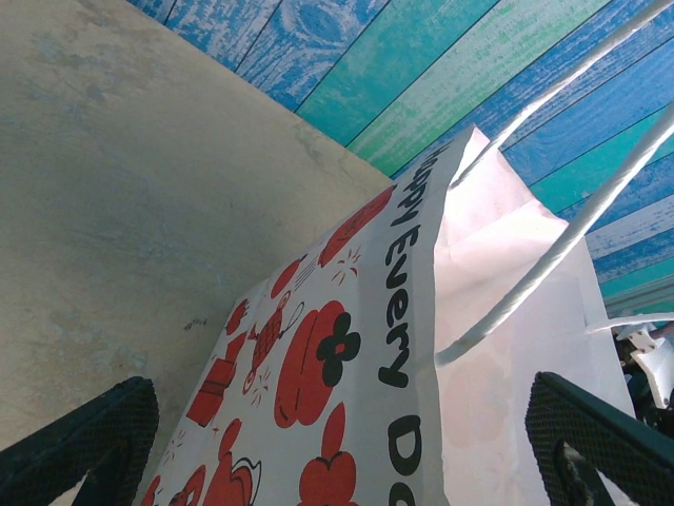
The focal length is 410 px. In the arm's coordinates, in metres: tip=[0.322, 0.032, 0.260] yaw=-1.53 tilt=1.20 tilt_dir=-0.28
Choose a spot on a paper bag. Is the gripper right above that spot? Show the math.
Paper bag: at (321, 405)
Going straight down, the gripper lands at: (94, 486)
Error right in the picture ≈ 0.031 m
Error up in the picture ≈ 0.013 m
Picture right, in the arm's axes = (cos(yaw), sin(yaw)) = (cos(-1.53), sin(-1.53)) = (0.041, -0.999)
Picture up, in the arm's axes = (-sin(yaw), cos(yaw)) = (0.999, 0.041)
Move = error right × picture right + error up × picture up = 0.031 × (0.041, -0.999) + 0.013 × (0.999, 0.041) = (0.014, -0.030) m
New position = tip + move = (0.322, 0.032) + (0.014, -0.030) = (0.336, 0.002) m
Length of the move = √(0.014² + (-0.030)²) = 0.033 m
Lined up (within 0.02 m)? 0.033 ≥ 0.02, so no
